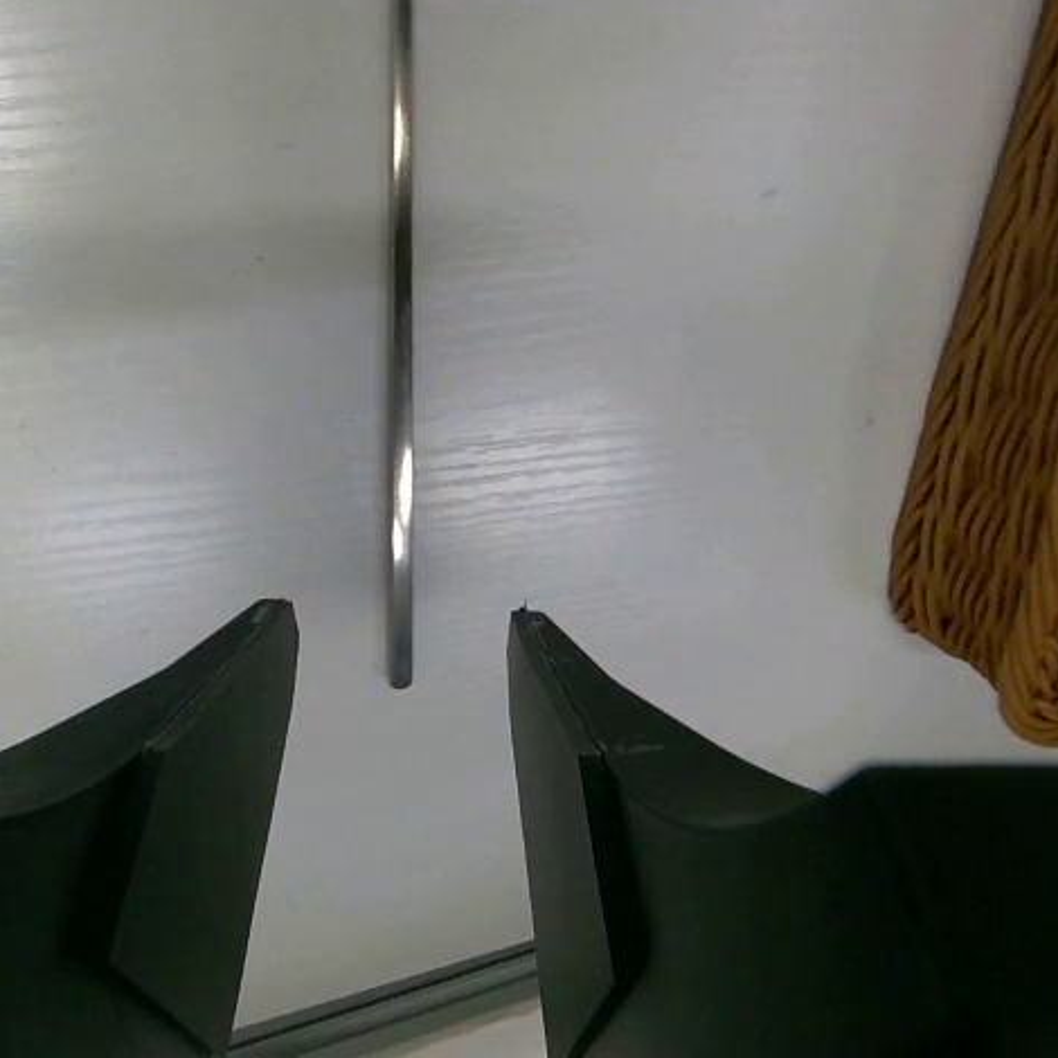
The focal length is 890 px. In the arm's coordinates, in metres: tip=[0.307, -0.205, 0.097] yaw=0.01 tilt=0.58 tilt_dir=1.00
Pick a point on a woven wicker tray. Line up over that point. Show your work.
Woven wicker tray: at (1023, 534)
Spot straight below the gripper: (293, 464)
Gap right in the image ≈ 0.200 m
Gap up in the image ≈ -0.027 m
Image right, in the arm's axes = (cos(yaw), sin(yaw)) = (cos(0.01), sin(0.01)) = (1.000, 0.010)
Image up, in the arm's axes = (-sin(yaw), cos(yaw)) = (-0.010, 1.000)
Move = gap right × image right + gap up × image up = 0.200 × (1.000, 0.010) + (-0.027) × (-0.010, 1.000) = (0.200, -0.025) m
Target = tip + move = (0.307, -0.205) + (0.200, -0.025) = (0.507, -0.230) m
Length of the move = √(0.200² + (-0.025)²) = 0.202 m
Already lined up (within 0.02 m)? 0.202 ≥ 0.02, so no
